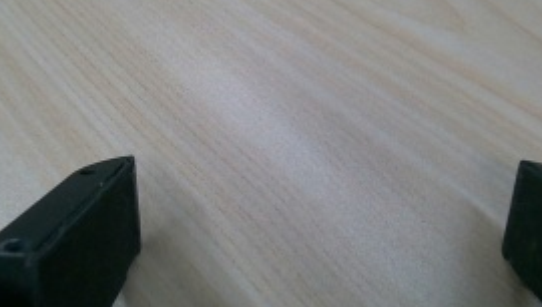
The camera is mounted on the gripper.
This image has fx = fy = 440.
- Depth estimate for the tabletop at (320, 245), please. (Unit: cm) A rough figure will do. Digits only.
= 10
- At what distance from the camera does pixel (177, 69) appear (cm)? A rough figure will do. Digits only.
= 13
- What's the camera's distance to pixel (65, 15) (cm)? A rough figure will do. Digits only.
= 14
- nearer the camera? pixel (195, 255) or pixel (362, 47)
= pixel (195, 255)
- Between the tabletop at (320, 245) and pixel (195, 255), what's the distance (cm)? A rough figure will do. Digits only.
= 3
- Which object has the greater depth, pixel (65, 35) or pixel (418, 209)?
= pixel (65, 35)
